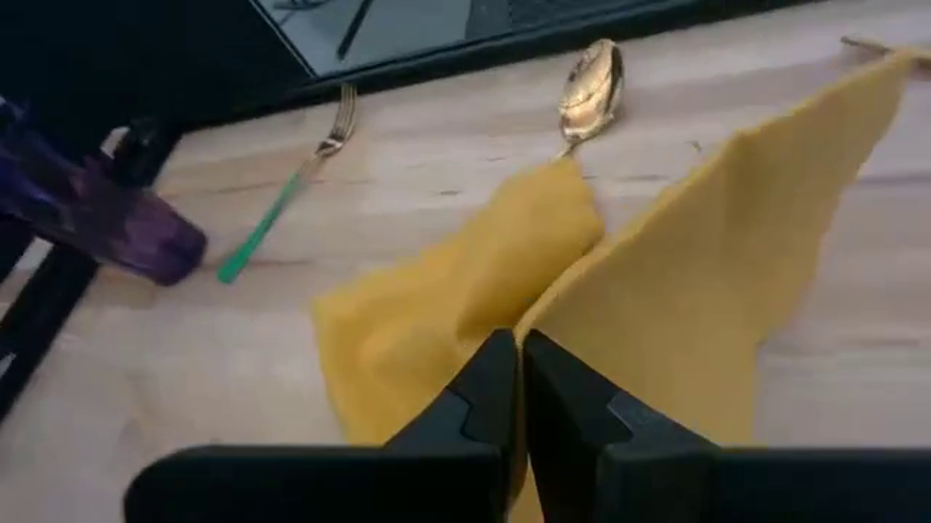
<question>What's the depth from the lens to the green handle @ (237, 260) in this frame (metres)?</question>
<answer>It's about 0.402 m away.</answer>
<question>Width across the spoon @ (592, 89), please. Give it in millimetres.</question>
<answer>37 mm, roughly.</answer>
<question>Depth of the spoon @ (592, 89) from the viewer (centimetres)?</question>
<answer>I'd estimate 30.1 cm.</answer>
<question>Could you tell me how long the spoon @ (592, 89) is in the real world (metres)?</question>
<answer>Looks like 0.069 m.</answer>
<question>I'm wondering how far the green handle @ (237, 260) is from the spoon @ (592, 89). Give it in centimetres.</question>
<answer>31.4 cm or so.</answer>
